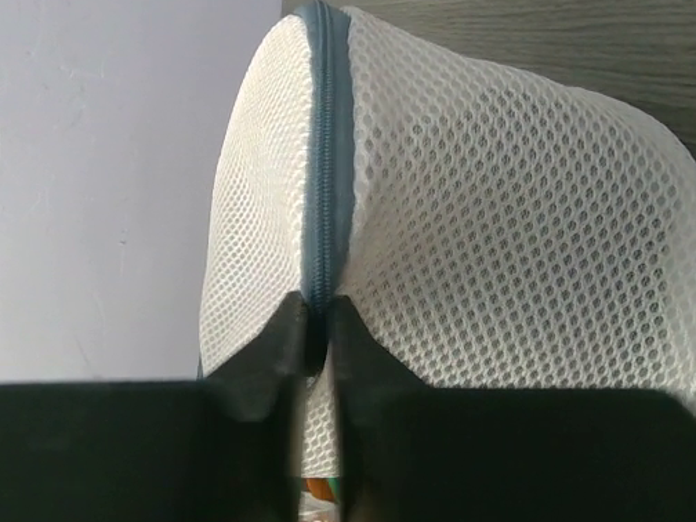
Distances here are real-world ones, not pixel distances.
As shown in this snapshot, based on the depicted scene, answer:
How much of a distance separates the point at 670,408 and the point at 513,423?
11 mm

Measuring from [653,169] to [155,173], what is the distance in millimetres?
579

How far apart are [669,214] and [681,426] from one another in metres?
0.150

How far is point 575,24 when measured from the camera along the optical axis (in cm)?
23.1

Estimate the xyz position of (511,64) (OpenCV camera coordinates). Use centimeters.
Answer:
(8.2, -9.8, 26.7)

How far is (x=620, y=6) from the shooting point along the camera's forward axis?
0.691 feet

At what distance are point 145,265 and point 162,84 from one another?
22.9cm

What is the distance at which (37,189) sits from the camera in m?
0.593

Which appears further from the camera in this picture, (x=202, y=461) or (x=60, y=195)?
(x=60, y=195)

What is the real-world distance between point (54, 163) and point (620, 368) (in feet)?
1.986

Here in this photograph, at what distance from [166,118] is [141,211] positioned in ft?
0.394

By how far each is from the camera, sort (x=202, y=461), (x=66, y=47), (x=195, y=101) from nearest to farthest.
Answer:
(x=202, y=461)
(x=66, y=47)
(x=195, y=101)

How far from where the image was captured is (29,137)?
0.566m

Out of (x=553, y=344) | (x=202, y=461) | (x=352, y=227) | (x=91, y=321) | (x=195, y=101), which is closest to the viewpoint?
(x=202, y=461)

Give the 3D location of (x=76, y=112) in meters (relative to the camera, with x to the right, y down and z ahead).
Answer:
(-0.298, -0.163, 0.573)

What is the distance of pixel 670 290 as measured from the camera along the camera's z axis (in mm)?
167

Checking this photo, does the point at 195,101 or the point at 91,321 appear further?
the point at 91,321

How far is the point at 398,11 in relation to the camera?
14.14 inches

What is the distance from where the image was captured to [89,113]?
579 mm

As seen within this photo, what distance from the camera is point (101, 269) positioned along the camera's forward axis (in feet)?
2.178

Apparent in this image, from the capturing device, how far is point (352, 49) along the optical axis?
136 mm

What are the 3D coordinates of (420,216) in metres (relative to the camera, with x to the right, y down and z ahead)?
(0.019, -0.012, 0.140)
